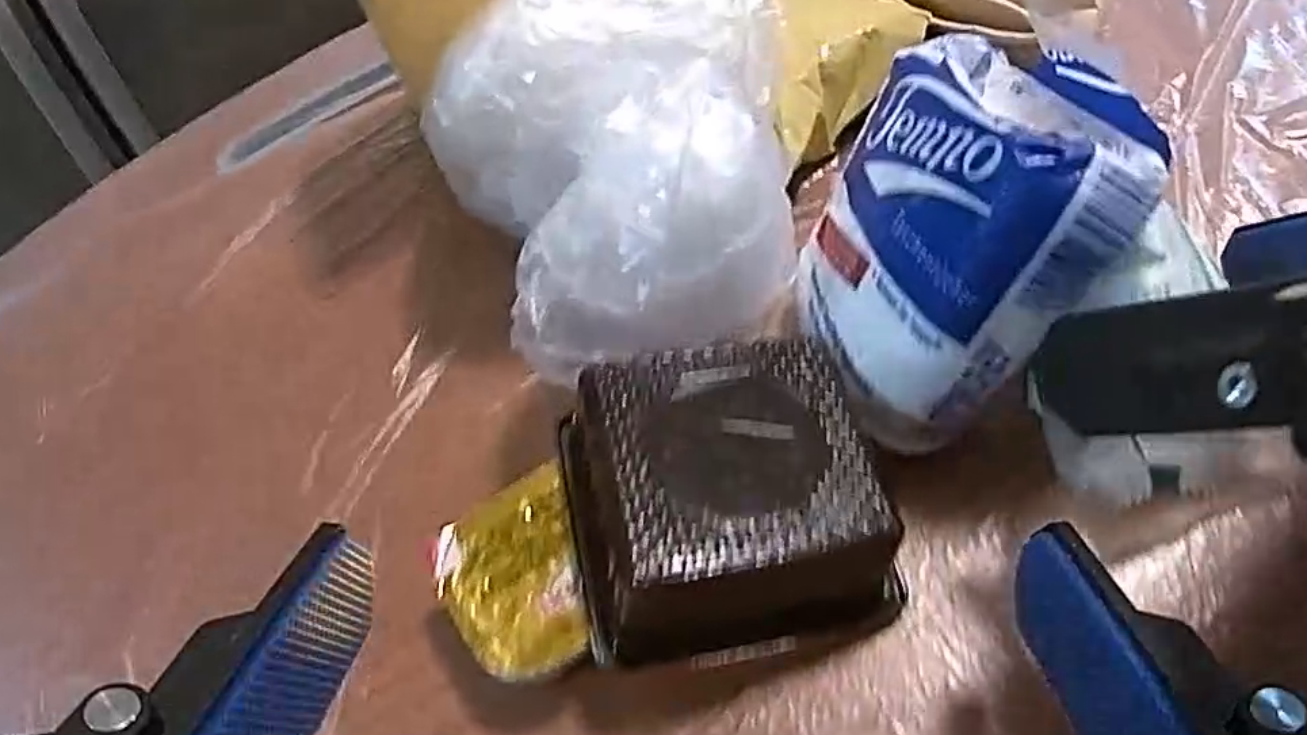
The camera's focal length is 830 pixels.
> Shove the blue-and-white tissue wrapper located at column 970, row 233 away from the yellow foil wrapper located at column 509, row 573: does it go right or left in this picture? Format: JSON
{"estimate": "right"}
> Does moving the blue-and-white tissue wrapper located at column 970, row 233 rightward, as the camera sees it, eat into the gap between it and the yellow foil wrapper located at column 509, row 573? Format: JSON
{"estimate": "no"}
> In standard image coordinates, where y grows downward, which of the yellow foil wrapper located at column 509, row 573 or the blue-and-white tissue wrapper located at column 970, row 233 has the larger y value? Format: JSON
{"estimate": "the yellow foil wrapper"}
